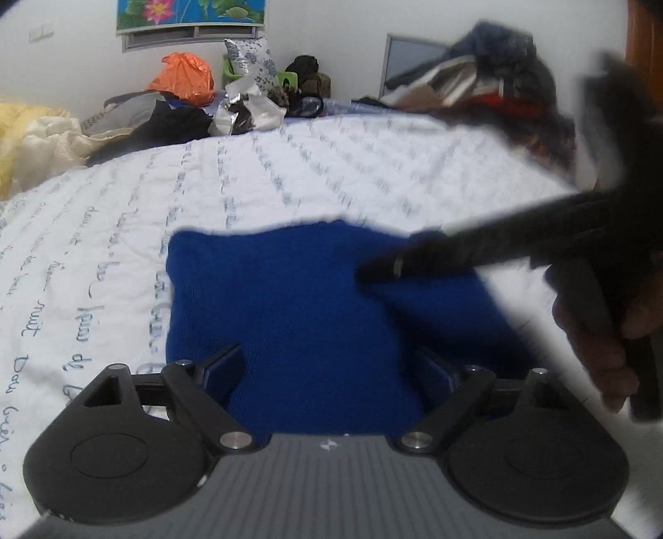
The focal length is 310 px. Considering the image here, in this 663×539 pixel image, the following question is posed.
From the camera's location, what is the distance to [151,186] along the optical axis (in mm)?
359

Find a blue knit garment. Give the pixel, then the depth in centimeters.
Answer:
(290, 307), 17.8 centimeters

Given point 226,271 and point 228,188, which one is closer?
point 226,271

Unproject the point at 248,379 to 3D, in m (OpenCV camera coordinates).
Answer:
(-0.038, 0.049, 0.140)

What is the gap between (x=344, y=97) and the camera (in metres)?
2.351

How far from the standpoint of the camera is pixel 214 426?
2.52 inches

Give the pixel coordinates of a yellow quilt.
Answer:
(12, 128)

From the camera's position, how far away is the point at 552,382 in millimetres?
74

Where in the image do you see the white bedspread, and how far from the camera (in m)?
(290, 166), 0.421 m

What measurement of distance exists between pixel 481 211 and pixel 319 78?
255.5cm

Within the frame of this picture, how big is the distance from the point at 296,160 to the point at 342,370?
0.372 m

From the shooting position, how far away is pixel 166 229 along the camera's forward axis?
279mm

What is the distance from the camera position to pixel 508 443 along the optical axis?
0.052m

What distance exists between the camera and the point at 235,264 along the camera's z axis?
205 millimetres

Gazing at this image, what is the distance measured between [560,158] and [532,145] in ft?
0.680

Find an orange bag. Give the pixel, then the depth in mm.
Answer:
(182, 77), 1045 mm

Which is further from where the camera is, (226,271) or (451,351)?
(226,271)

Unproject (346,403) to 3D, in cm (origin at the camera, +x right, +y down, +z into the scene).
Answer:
(0.9, 5.8, 13.6)

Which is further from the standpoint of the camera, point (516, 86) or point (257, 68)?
point (257, 68)

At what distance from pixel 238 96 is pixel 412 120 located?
0.449 m

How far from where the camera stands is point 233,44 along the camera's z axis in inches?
66.88
